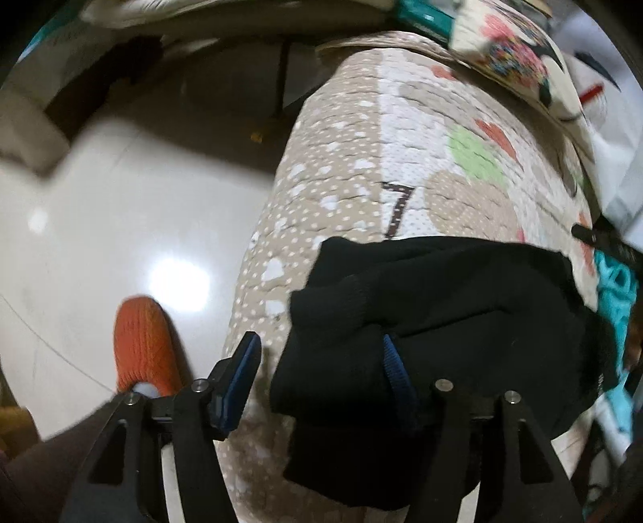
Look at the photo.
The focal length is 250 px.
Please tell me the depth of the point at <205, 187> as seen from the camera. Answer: 48.7 cm.
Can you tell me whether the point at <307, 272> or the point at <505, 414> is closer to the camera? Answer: The point at <505, 414>.
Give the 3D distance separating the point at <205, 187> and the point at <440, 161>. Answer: 48.4 cm.
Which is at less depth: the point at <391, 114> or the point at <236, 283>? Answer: The point at <391, 114>.
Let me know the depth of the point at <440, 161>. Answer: 17.7 cm.
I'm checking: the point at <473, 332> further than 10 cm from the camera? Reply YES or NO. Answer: YES.
